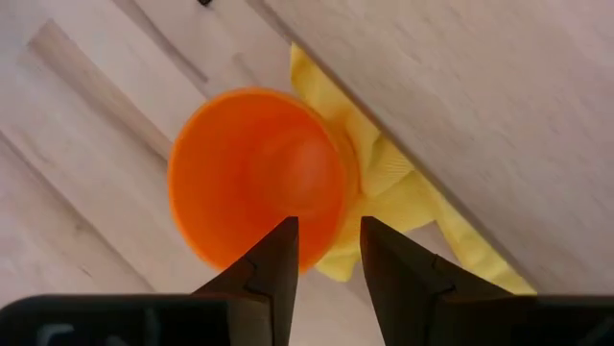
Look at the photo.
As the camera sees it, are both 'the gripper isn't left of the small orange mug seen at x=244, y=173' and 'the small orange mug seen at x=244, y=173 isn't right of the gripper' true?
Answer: yes
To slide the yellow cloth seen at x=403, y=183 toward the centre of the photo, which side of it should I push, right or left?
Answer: right
